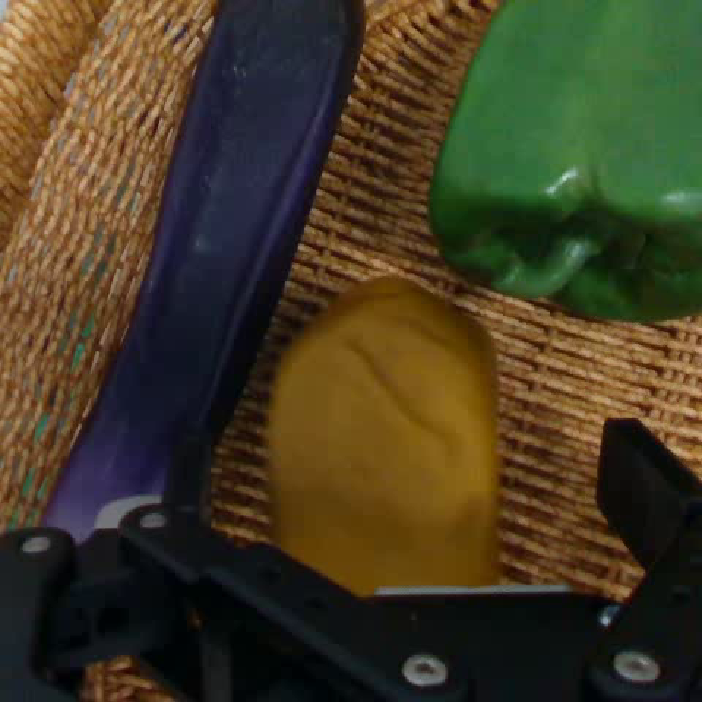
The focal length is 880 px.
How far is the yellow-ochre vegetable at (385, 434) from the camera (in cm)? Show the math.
Physical span ≈ 4.7 cm
Edge pixels: (265, 438), (497, 432)
Span in the image = √((497 − 265)² + (438 − 432)²) = 232 px
Depth = focal length × physical span / span in the image = 880 × 4.7 / 232 = 17.8 cm
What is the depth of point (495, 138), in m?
0.17
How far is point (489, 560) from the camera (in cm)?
17.2
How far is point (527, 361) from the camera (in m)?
0.22
